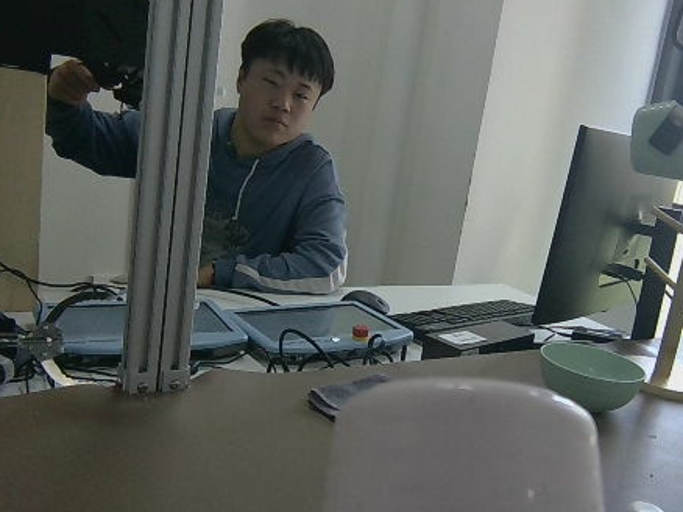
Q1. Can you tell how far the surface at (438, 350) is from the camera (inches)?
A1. 47.9

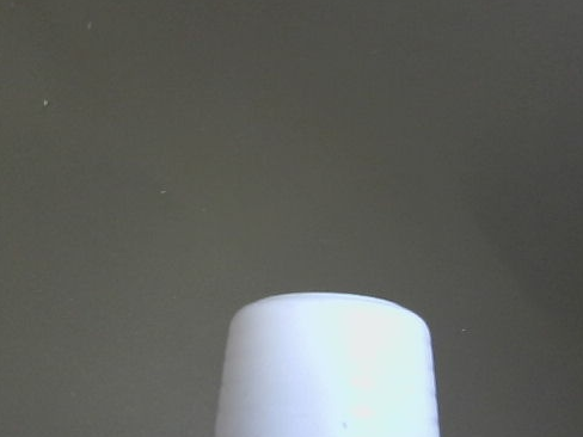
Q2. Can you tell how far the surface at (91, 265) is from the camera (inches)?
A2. 10.1

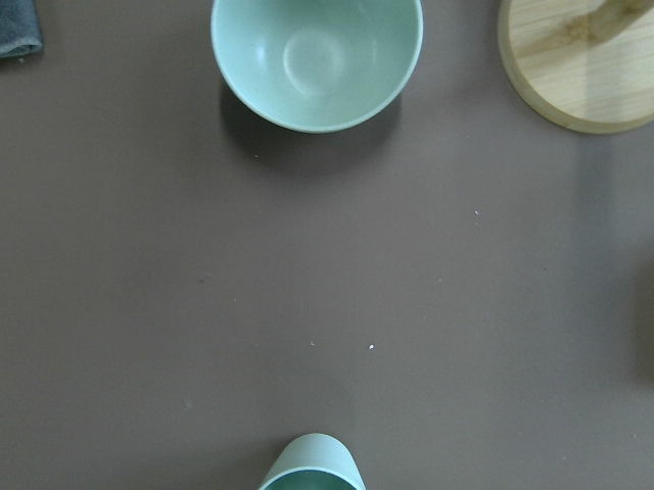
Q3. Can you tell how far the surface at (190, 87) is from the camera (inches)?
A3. 13.9

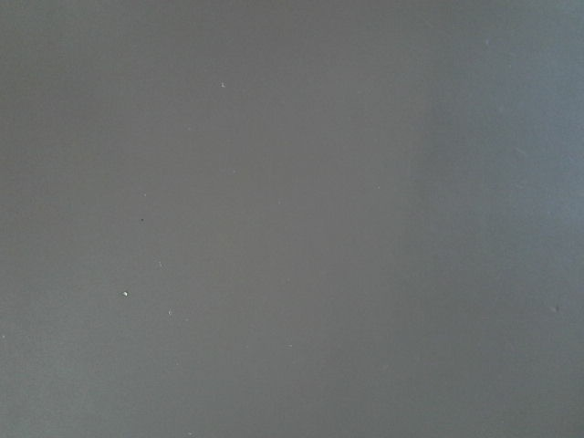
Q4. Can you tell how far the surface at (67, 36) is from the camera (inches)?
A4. 12.4

